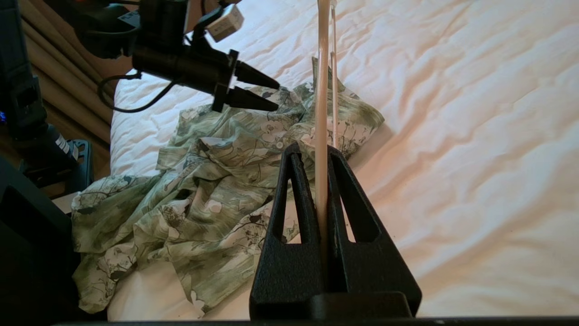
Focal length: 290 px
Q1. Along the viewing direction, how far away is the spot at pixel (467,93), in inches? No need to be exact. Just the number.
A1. 16

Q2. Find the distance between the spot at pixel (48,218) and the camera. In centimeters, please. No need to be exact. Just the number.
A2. 44

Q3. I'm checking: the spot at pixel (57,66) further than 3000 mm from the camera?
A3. no

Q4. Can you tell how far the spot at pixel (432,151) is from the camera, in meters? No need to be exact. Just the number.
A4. 0.38

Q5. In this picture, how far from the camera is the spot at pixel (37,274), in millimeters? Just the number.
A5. 371

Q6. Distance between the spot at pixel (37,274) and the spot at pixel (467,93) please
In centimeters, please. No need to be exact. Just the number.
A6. 63

